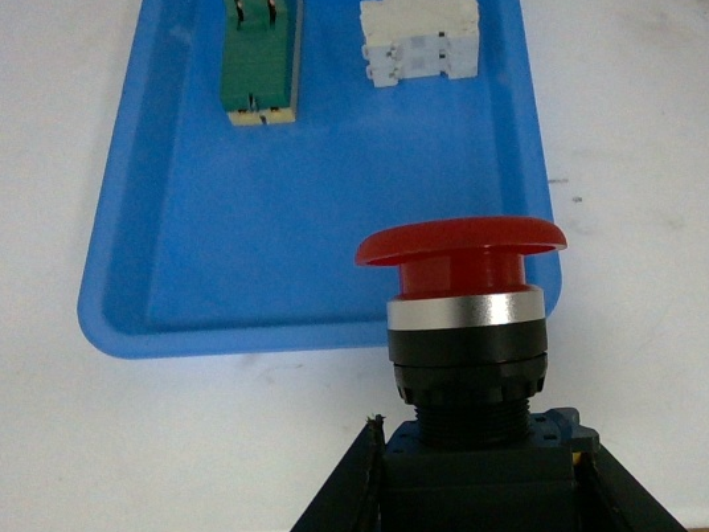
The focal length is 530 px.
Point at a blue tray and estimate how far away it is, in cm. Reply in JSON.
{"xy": [230, 229], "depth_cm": 34.0}
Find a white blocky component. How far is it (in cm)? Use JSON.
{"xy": [421, 31], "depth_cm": 34.6}
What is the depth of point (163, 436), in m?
0.295
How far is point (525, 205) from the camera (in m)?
0.304
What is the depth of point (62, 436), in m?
0.296
